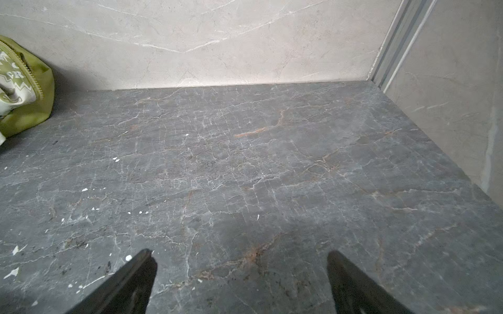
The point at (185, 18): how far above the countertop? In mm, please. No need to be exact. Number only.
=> 113
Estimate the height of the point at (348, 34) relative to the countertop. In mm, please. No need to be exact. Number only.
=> 78
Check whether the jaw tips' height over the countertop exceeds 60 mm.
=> yes
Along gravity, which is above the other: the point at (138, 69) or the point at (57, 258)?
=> point at (138, 69)
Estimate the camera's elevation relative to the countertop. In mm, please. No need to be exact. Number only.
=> 185
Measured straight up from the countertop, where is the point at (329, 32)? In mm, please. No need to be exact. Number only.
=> 83
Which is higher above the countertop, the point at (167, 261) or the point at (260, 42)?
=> point at (260, 42)
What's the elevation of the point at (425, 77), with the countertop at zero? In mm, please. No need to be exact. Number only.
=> 39
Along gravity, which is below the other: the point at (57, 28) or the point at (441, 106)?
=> point at (441, 106)
